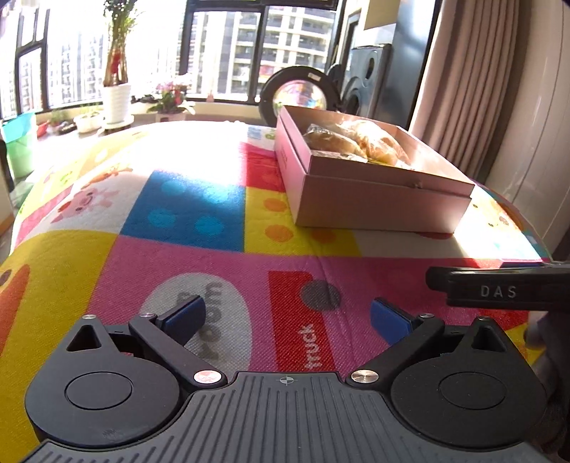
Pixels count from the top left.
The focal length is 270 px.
From the lens, the cardboard box @ <374, 188> is about 215 mm away.
Taking depth into account, the cardboard box @ <374, 188> and the bright cartoon play mat @ <185, 199> are 164 mm apart.
The camera sees point <261, 317> at a depth of 154 mm.
How much farther point <253, 55> is than the bright cartoon play mat @ <185, 199> from the camera: 1723 mm.
Between point <358, 110> and point <206, 286>, the object deeper in the scene is point <358, 110>.
